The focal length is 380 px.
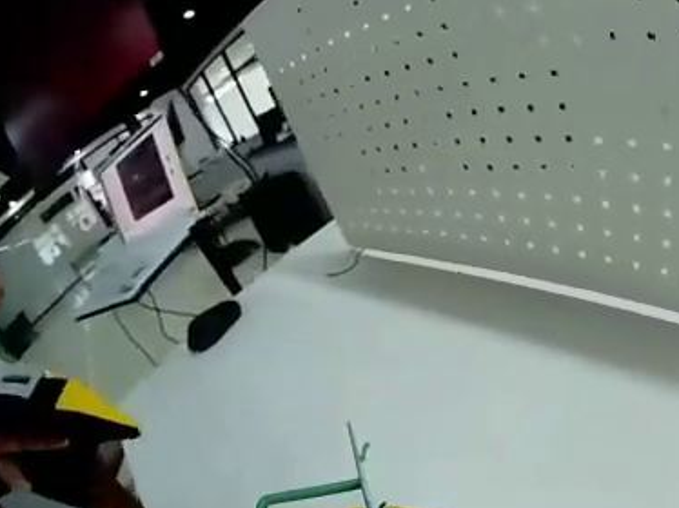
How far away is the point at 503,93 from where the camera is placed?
26.1 centimetres

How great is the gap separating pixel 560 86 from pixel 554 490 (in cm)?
27.3

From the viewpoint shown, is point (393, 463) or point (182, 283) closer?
point (393, 463)

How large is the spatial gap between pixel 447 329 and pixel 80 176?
6121mm

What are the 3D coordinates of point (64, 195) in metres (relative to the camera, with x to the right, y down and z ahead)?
(-4.070, -1.101, 4.618)

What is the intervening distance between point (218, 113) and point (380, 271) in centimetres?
599.1

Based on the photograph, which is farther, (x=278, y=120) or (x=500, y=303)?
(x=278, y=120)

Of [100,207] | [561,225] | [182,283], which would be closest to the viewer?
[561,225]

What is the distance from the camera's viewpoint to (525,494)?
0.597 ft

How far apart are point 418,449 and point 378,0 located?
0.370 meters

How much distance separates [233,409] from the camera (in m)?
0.379

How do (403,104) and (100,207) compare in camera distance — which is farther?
(100,207)

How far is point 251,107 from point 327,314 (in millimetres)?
5501

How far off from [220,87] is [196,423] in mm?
6092

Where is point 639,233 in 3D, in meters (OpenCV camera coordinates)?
(0.226, -0.029, 0.229)

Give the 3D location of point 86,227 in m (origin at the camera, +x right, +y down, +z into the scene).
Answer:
(-3.668, -0.570, 4.721)

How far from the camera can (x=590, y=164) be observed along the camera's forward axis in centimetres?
23.6

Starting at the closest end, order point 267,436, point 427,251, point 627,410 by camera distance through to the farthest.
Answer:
1. point 627,410
2. point 267,436
3. point 427,251

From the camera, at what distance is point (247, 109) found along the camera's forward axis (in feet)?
17.604

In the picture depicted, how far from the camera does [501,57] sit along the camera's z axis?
0.794 ft

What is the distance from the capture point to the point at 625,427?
7.22 inches

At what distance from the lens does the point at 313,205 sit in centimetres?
267.4

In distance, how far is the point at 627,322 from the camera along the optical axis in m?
0.255
